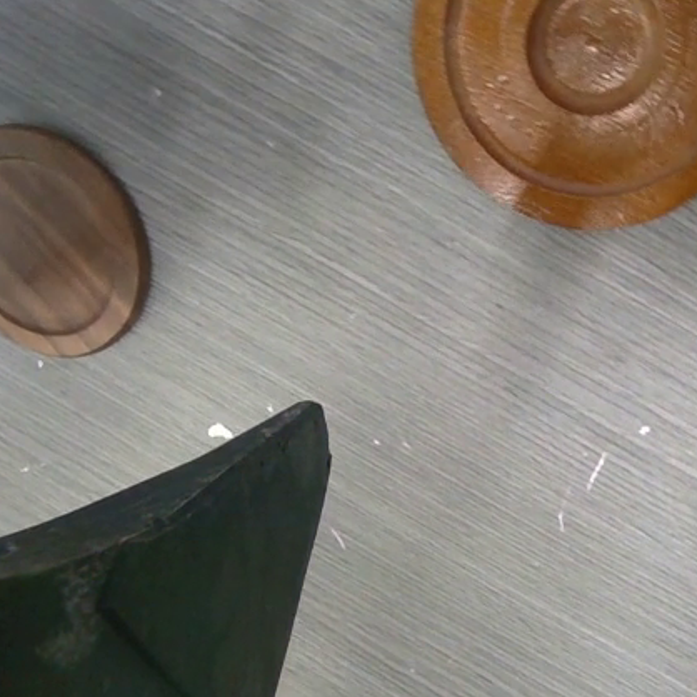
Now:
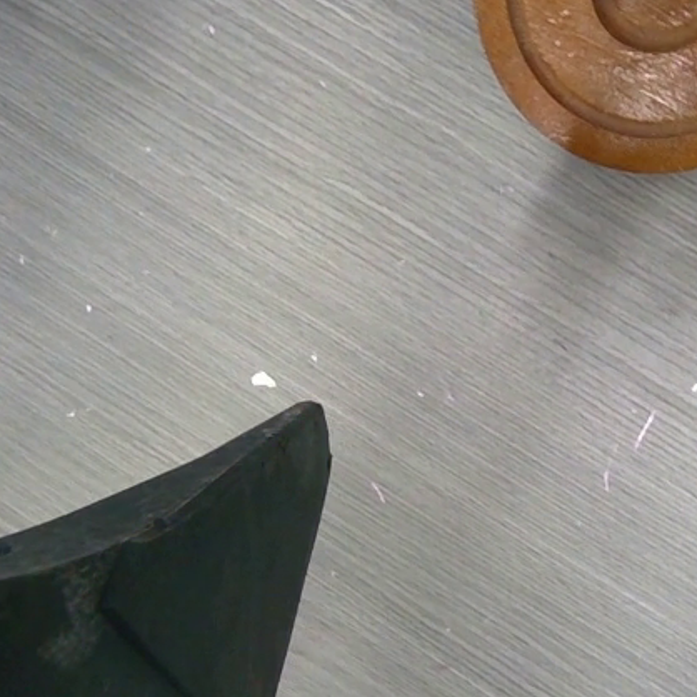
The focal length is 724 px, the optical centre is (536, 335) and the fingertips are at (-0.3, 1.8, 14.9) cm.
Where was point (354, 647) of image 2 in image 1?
[320, 692]
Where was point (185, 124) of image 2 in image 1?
[135, 183]
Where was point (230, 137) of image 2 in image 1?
[181, 196]
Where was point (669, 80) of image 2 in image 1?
[605, 141]
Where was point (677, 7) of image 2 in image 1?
[611, 71]
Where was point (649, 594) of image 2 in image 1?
[607, 629]
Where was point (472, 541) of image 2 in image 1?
[432, 583]
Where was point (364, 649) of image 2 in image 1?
[330, 693]
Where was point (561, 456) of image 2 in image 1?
[516, 499]
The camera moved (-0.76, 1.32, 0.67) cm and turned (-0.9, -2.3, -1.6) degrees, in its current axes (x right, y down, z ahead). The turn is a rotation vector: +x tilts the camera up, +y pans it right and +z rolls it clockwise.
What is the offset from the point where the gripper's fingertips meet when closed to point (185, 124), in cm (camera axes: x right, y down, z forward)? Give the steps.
In image 1: (135, 183)
Lens distortion: small
Corrected for the turn = (135, 183) rotated by (0.9, 2.3, 1.6) degrees = (175, 164)
Shift in y = 164 - 124 = 40 px
Pixels from centre = 164 - 335 = -171 px
Depth = (focal length * move down - pixels from centre * move ahead) / shift = (724 * 1.32 - (-171) * 0.67) / 40 = (955.68 - (-114.57)) / 40 = 1070.25 / 40 = 26.8 cm
Right of the camera = (x - centre x) * depth / focal length = (185 - 536) * 26.8 / 724 = -13.0 cm
Down from the camera = (y - centre y) * depth / focal length = (124 - 335) * 26.8 / 724 = -7.8 cm
Offset = (right, down, depth) - fingertips = (-13.0, -7.8, 26.8) - (-0.3, 1.8, 14.9) = (-12.7, -9.6, 11.9) cm
If I closed now, would that point be between the fingertips? no
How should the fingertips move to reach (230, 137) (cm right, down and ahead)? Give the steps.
In image 1: (181, 196)
Lens distortion: small
Corrected for the turn = (181, 196) rotated by (0.9, 2.3, 1.6) degrees = (219, 178)
Shift in y = 178 - 137 = 41 px
Pixels from centre = 178 - 335 = -157 px
Depth = (focal length * move down - pixels from centre * move ahead) / shift = (724 * 1.32 - (-157) * 0.67) / 41 = (955.68 - (-105.19)) / 41 = 1060.87 / 41 = 25.9 cm
Right of the camera = (x - centre x) * depth / focal length = (230 - 536) * 25.9 / 724 = -10.9 cm
Down from the camera = (y - centre y) * depth / focal length = (137 - 335) * 25.9 / 724 = -7.1 cm
Offset = (right, down, depth) - fingertips = (-10.9, -7.1, 25.9) - (-0.3, 1.8, 14.9) = (-10.6, -8.9, 11.0) cm
If I closed now, would that point be between the fingertips? no
